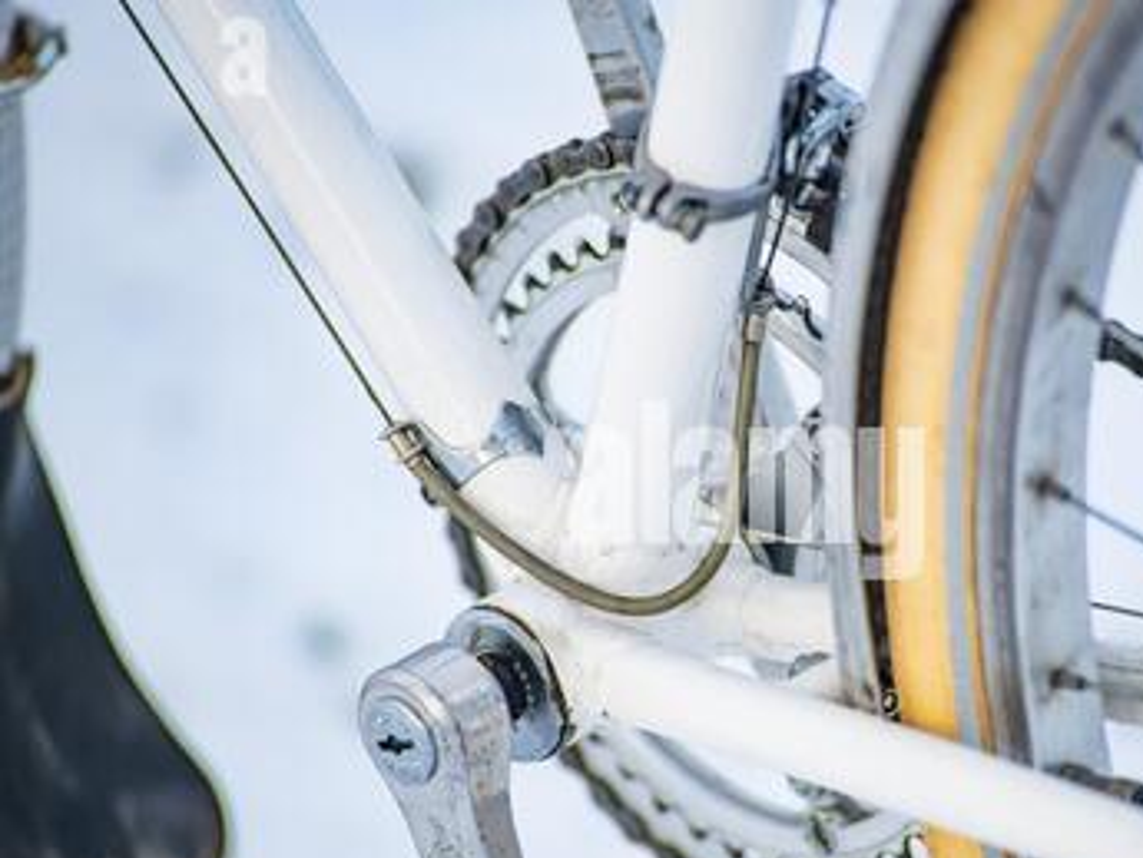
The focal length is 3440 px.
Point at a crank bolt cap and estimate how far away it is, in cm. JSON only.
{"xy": [399, 743], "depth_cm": 74.9}
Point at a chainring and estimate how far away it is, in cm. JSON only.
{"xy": [651, 776], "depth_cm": 94.8}
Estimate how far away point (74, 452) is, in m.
1.14
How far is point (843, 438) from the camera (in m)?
0.72
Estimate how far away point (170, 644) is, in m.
1.08
